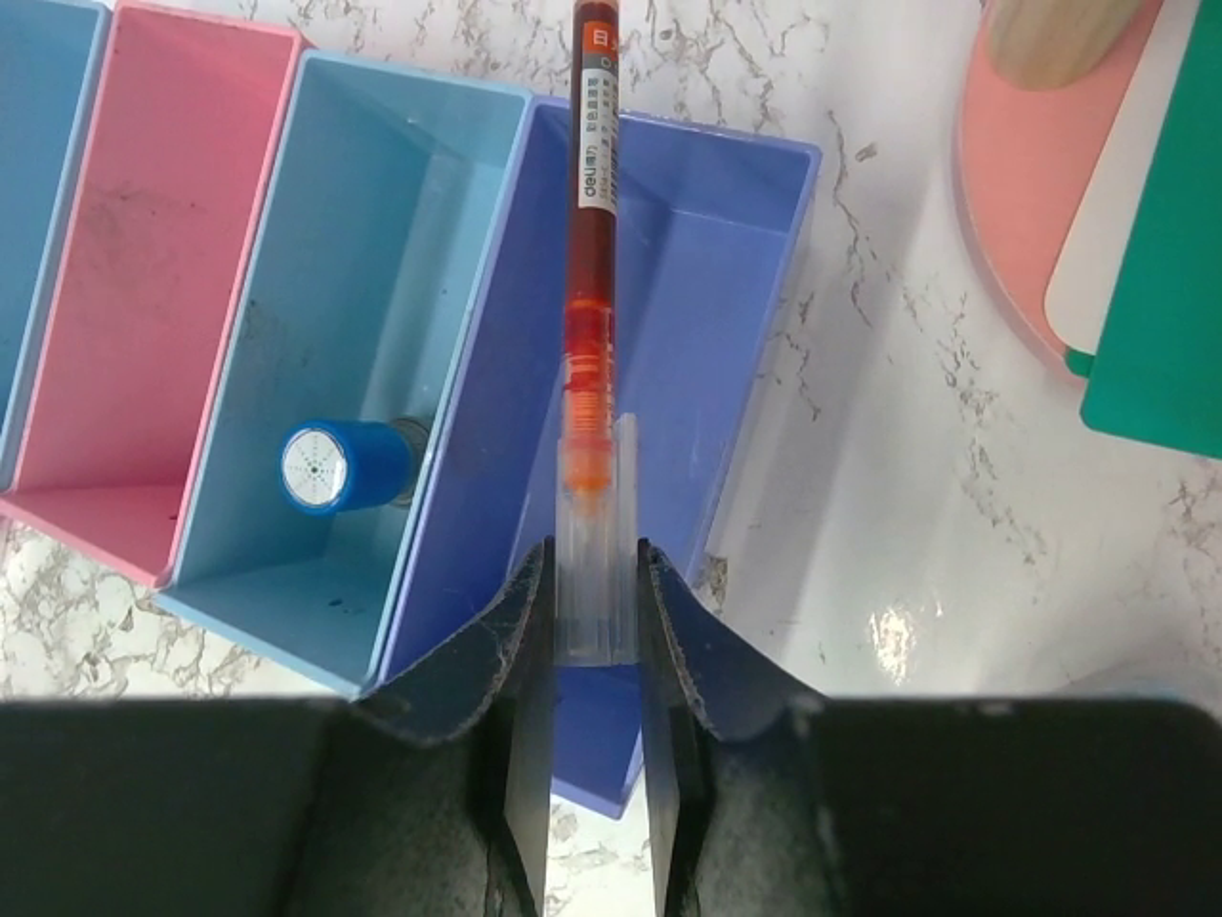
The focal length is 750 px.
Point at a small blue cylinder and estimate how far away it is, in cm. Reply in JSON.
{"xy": [340, 467], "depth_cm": 21.1}
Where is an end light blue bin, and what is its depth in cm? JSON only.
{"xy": [396, 167], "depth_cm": 25.6}
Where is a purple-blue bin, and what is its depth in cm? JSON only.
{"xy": [711, 199], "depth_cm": 22.8}
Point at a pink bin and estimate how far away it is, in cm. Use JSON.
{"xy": [193, 90], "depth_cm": 25.2}
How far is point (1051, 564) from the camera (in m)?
0.220
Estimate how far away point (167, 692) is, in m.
0.317
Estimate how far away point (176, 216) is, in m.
0.265
